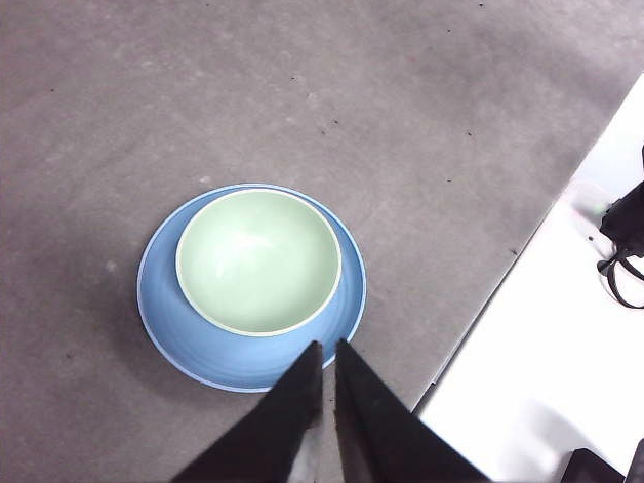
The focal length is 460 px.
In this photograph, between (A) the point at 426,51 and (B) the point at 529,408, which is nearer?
(B) the point at 529,408

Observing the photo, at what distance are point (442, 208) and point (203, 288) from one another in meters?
0.270

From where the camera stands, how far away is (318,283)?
16.73 inches

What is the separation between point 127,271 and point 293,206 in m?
0.163

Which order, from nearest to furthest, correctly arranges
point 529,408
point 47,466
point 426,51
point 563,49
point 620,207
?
point 47,466
point 529,408
point 620,207
point 426,51
point 563,49

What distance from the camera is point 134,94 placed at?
1.726ft

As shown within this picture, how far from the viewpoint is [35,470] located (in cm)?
34.8

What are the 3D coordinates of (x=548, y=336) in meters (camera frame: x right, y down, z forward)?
(0.225, 0.095, 0.461)

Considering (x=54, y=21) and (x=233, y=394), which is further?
(x=54, y=21)

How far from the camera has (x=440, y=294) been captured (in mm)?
465

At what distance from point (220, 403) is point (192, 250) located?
13.3 centimetres

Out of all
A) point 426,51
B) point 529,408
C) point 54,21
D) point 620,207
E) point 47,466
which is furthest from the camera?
point 426,51

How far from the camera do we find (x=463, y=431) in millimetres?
407

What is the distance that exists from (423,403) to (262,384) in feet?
0.473

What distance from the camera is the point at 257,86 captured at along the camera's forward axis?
558mm

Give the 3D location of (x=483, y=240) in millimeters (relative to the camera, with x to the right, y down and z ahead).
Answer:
(175, -1, 502)

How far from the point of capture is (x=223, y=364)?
392 millimetres

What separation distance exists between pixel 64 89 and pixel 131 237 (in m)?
0.201

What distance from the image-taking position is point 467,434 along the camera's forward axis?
16.01 inches

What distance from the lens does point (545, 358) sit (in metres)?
0.450

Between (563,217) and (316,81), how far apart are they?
0.334 meters

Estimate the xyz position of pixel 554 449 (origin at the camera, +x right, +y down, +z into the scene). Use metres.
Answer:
(0.206, 0.185, 0.411)
